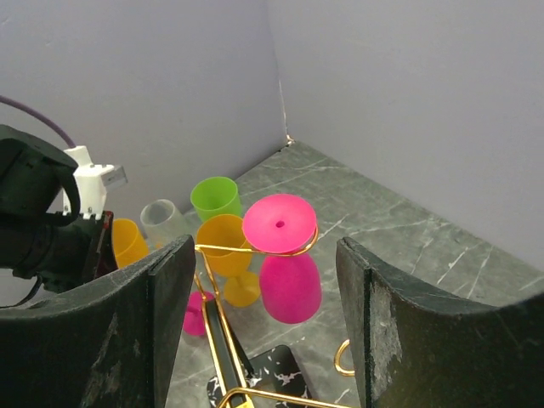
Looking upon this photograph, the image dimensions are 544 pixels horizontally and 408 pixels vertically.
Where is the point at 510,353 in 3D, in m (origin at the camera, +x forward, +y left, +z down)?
(0.041, -0.029, 0.019)

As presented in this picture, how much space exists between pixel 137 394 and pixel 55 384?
34 mm

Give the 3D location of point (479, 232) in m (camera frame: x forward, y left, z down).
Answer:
(0.640, -0.389, 0.060)

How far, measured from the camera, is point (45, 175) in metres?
0.29

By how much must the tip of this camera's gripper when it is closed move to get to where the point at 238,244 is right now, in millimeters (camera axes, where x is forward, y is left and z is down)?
(409, 64, 55)

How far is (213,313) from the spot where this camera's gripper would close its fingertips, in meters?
0.18

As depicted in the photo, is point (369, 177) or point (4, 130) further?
point (369, 177)

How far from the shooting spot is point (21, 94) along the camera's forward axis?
50.3 centimetres

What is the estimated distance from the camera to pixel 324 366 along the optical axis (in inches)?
20.44

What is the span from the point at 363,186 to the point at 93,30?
602 mm

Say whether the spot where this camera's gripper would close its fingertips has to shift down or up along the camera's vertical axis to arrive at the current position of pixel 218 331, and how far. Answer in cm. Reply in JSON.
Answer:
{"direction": "down", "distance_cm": 9.6}

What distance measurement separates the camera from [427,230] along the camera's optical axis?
2.200ft

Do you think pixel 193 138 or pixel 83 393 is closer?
pixel 83 393

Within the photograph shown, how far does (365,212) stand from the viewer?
2.373 feet

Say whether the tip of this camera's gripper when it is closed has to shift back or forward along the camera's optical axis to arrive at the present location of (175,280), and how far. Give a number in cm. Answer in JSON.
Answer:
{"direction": "back", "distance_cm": 2.7}

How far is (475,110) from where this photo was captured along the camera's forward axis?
1.677ft

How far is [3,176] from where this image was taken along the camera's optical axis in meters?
0.28

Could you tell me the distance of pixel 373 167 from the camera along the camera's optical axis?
76.4 cm

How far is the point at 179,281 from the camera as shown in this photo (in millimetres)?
127

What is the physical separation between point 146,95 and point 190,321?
1.396ft

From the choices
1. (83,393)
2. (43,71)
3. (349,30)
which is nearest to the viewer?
(83,393)

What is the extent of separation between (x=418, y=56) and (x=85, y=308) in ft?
1.94

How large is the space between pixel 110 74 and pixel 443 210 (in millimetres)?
679

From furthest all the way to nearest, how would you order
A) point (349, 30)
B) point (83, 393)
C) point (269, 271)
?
point (349, 30) → point (269, 271) → point (83, 393)

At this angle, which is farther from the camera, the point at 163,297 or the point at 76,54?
the point at 76,54

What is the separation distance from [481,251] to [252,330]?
45.0 cm

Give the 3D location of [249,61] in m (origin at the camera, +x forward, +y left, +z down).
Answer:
(0.753, 0.066, -0.316)
